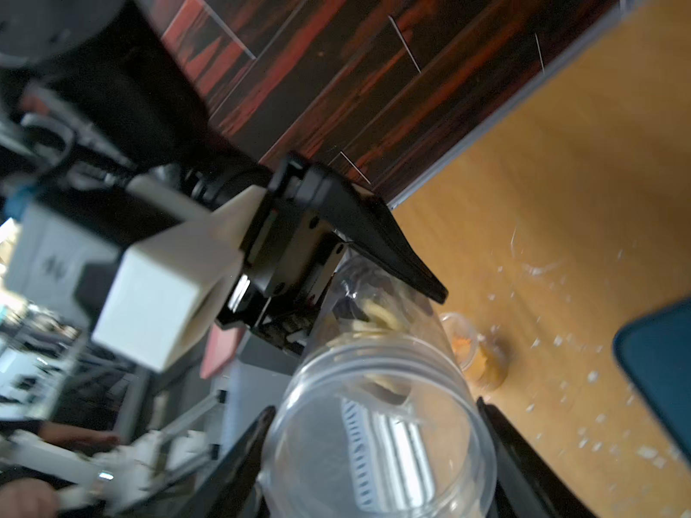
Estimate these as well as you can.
viewer distance to the point at <318, 47> = 52.9 cm
depth difference (the point at <329, 17> farther than the point at <546, 255>) = 10.4 cm
direct distance the point at <546, 255>–the point at <325, 67> = 49.1 cm
the point at <325, 67> distance to camera = 54.8 cm
further back: the point at <400, 182> or the point at <611, 497> = The point at <400, 182>
the point at <79, 232> camera range = 7.9 cm
